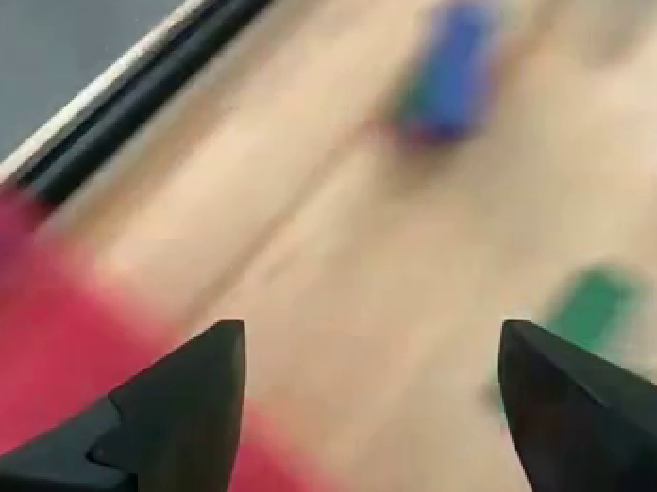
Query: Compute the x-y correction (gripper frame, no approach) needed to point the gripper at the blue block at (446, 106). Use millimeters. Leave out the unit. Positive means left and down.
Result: [-43, -21]
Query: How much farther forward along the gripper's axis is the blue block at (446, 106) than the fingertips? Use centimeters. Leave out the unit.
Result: 17.5
